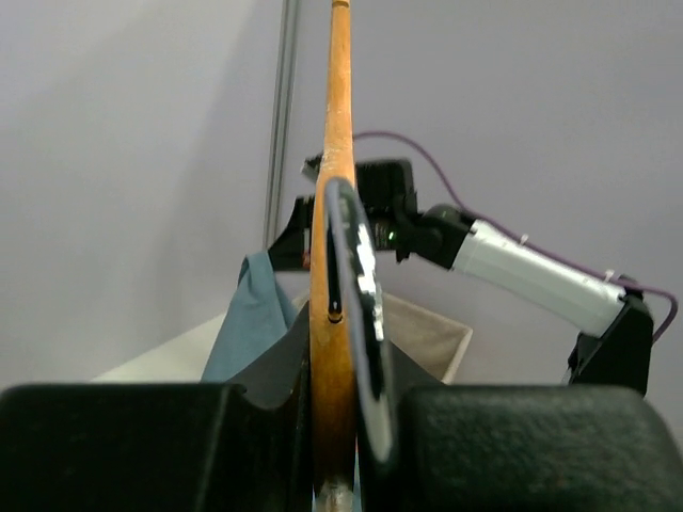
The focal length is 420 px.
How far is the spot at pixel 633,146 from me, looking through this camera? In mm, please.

about 680mm

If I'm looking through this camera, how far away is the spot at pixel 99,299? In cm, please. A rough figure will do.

about 78cm

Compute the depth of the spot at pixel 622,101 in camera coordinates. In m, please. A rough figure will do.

about 0.67m

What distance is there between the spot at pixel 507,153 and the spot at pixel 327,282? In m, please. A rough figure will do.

about 0.78m

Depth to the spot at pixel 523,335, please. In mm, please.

about 853mm

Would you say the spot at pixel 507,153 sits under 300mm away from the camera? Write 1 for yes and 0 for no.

0

